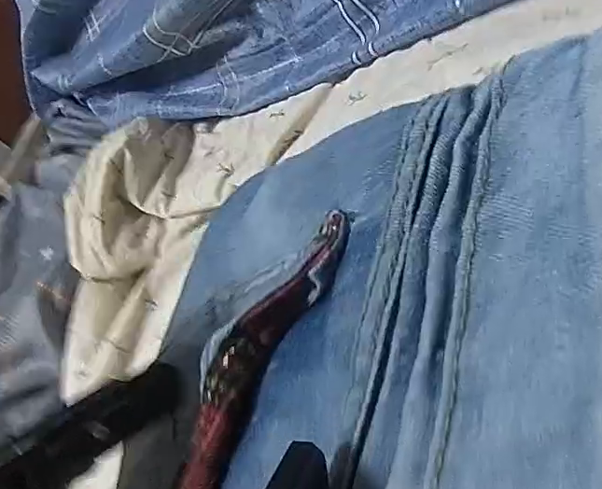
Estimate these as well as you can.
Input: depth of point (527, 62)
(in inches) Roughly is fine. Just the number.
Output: 5
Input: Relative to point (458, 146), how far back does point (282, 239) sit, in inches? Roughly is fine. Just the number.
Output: 3
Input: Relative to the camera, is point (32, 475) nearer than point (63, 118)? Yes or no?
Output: Yes
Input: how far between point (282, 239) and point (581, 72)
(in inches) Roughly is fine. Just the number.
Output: 5
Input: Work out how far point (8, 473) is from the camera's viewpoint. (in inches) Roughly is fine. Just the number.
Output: 5
